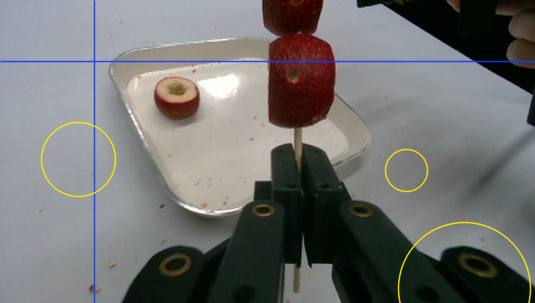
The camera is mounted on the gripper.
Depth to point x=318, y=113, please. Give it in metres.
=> About 0.085 m
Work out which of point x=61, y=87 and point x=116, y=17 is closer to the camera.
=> Point x=61, y=87
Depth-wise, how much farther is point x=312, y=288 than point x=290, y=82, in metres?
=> About 0.055 m
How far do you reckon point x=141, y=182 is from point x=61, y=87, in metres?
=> About 0.098 m
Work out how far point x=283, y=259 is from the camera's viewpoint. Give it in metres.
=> About 0.061 m
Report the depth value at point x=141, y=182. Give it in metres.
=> About 0.153 m
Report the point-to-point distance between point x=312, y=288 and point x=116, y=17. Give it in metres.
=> About 0.281 m
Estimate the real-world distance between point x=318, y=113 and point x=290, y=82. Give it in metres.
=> About 0.014 m
